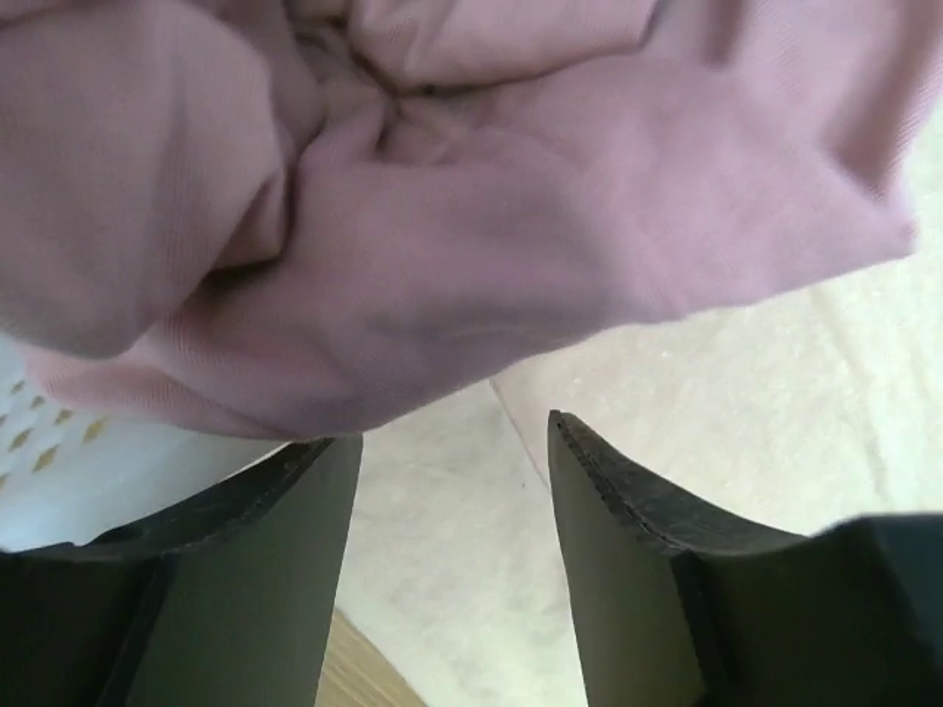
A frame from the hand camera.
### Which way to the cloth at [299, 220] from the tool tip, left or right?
Left.

